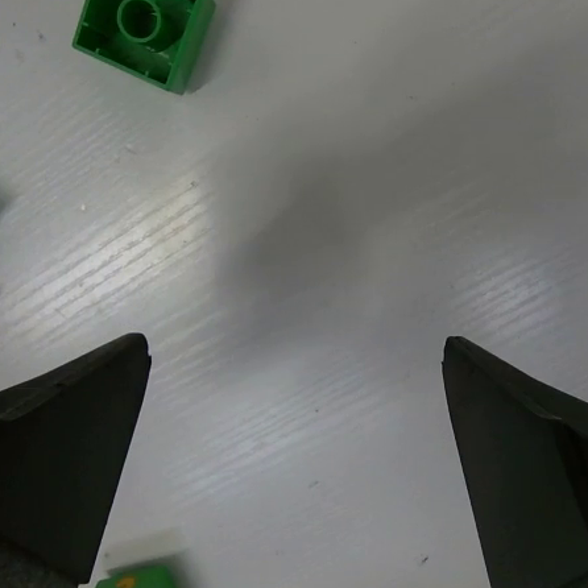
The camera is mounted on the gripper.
A stop to keep the dark green lego at x=145, y=19 from being dragged toward the gripper should go on which side of the dark green lego at x=145, y=19, left or right, in the camera's view? right
To spot the dark green lego at x=145, y=19 near the beginning of an edge-to-edge sweep of the photo, should the sweep begin at the right or left edge? left
